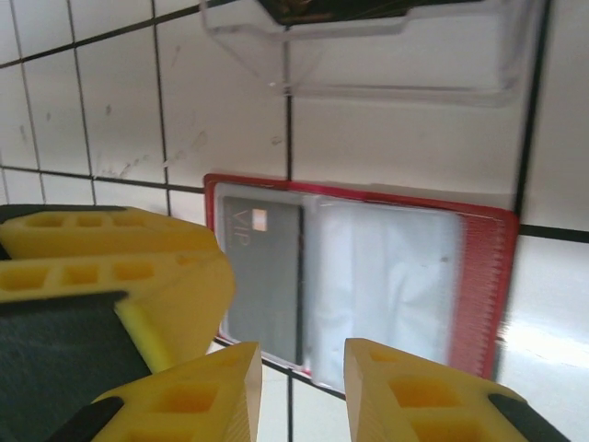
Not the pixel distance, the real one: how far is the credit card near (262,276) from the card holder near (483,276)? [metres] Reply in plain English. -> Estimated: 0.110 m.
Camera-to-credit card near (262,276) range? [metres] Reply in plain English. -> The depth is 0.201 m.
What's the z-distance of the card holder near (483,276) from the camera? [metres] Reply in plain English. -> Depth: 0.137 m.
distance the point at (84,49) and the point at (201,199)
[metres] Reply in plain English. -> Best guess: 0.157 m.
